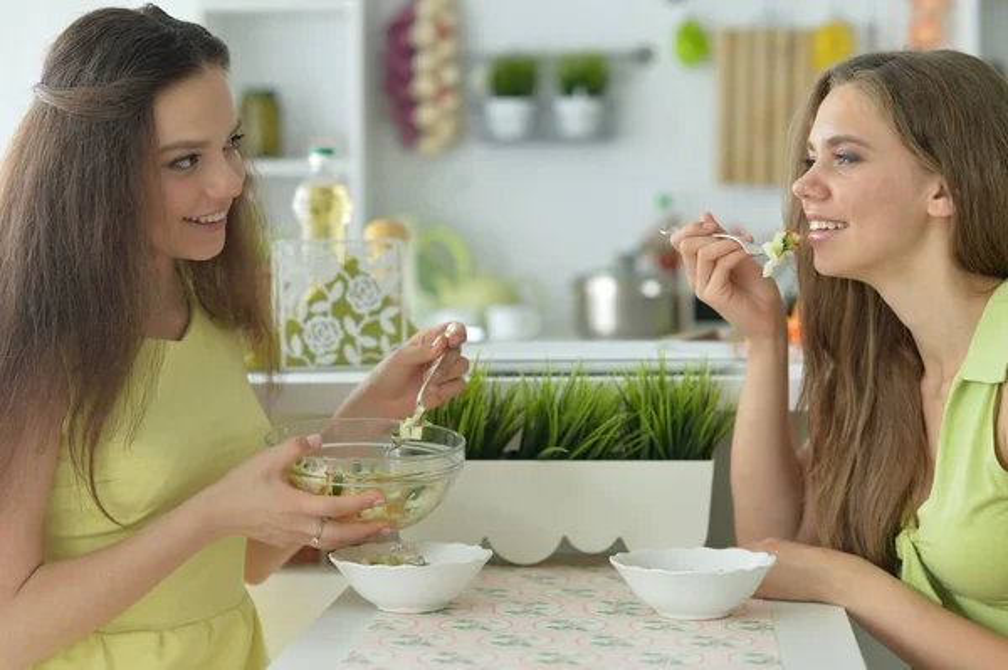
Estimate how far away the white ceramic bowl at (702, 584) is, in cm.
140.2
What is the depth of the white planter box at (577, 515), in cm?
168.4
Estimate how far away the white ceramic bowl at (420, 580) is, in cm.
144.4
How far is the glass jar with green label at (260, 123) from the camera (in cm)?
433.6
